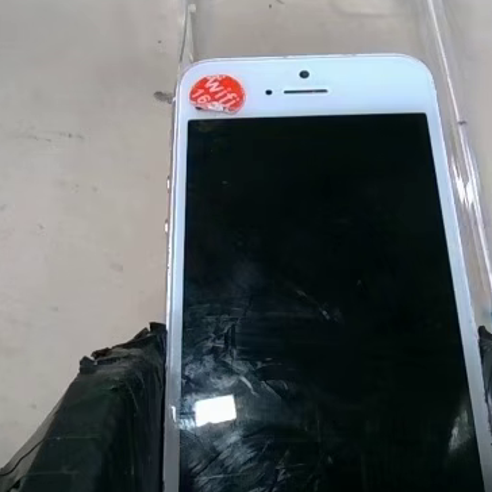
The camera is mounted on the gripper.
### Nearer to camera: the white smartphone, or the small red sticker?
The white smartphone

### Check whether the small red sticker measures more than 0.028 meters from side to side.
No

